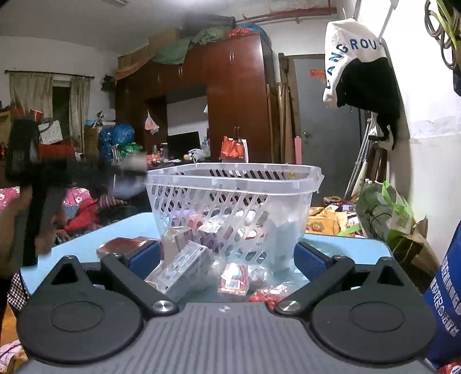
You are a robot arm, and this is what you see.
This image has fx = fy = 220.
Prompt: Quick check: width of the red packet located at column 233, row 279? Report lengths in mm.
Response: It's about 25 mm across.

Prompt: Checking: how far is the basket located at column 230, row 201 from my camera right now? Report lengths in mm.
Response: The depth is 266 mm.

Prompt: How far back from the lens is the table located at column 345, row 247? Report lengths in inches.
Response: Approximately 12.5 in.

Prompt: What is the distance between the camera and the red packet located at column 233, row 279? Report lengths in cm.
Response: I'd say 17.7 cm.

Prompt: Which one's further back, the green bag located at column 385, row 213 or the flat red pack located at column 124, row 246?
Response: The green bag sits farther back.

